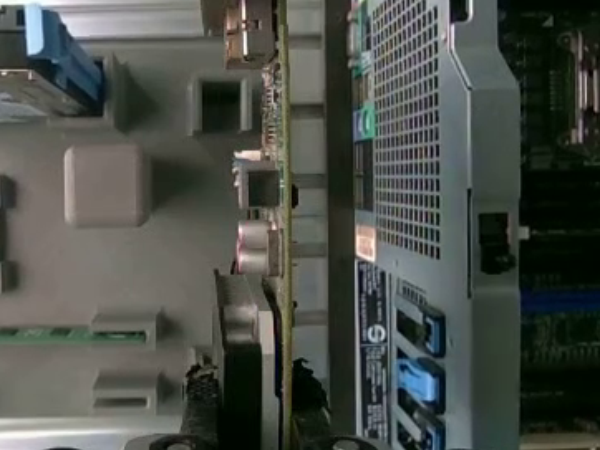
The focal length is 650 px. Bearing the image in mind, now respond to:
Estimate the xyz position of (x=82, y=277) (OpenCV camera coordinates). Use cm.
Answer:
(-12.4, 3.0, 35.9)

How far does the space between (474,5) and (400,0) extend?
2.33 inches

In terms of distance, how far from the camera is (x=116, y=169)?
22.3 cm

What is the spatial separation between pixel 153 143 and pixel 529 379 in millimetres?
251

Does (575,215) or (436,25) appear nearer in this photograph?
(436,25)

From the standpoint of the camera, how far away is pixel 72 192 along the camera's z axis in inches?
8.73

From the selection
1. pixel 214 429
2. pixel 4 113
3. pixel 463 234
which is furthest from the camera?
pixel 4 113

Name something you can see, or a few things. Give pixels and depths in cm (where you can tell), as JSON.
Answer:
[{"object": "gpu", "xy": [266, 214]}, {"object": "holder tray", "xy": [171, 129], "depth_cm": 36.3}]

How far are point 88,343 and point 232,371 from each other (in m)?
0.224

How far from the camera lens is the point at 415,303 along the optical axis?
0.953 feet

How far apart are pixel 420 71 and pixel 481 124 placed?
0.056 m

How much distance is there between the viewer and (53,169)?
0.352 m

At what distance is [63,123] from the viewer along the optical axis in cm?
32.6

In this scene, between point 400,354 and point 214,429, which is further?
point 400,354

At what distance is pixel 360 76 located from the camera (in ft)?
1.142

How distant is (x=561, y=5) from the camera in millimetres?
373

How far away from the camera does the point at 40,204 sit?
0.352 meters

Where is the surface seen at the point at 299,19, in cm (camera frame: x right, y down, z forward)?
(-0.1, -11.9, 37.5)
